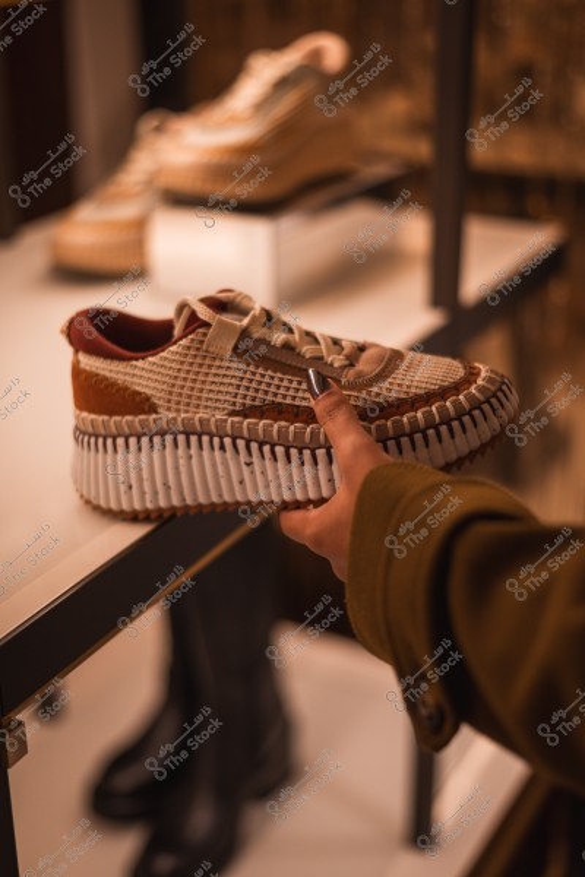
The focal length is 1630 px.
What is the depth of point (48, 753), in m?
1.556
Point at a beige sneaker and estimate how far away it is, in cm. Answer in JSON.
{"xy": [253, 409], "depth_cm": 100.8}
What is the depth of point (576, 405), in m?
1.734
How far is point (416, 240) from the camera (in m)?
1.564
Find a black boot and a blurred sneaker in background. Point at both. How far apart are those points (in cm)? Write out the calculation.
Black boot: pixel (163, 727), depth ≈ 146.4 cm
Blurred sneaker in background: pixel (265, 130), depth ≈ 137.1 cm
Offset in the image plane ≈ 52.7 cm
Depth offset = 146.4 − 137.1 = 9.3 cm
Distance = √(offset in the image plane² + depth offset²) = √(52.7² + 9.3²) = 53.5 cm
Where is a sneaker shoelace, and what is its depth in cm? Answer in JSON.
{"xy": [272, 329], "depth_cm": 102.4}
